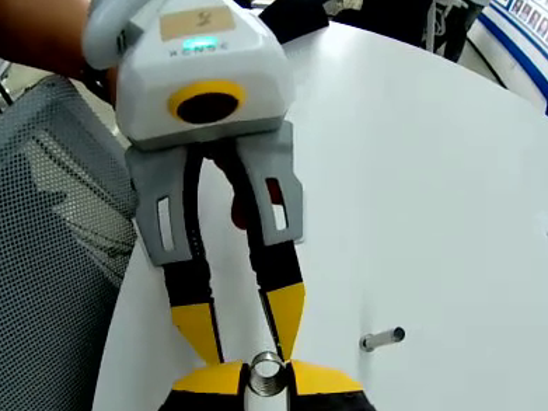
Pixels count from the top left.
Of point (477, 279) and point (369, 133), the camera is closer to point (477, 279).
Of point (311, 394) and point (42, 258), the one with the larger depth is point (42, 258).
Point (118, 279) sits 27.5 cm from the camera.
The estimated distance from point (42, 258) to point (118, 279) is 9.7 cm.
The depth offset of point (491, 225) relative to point (278, 191) is 17.3 cm.
A string stretched from point (278, 191) to point (311, 394) would measure 9.9 cm.
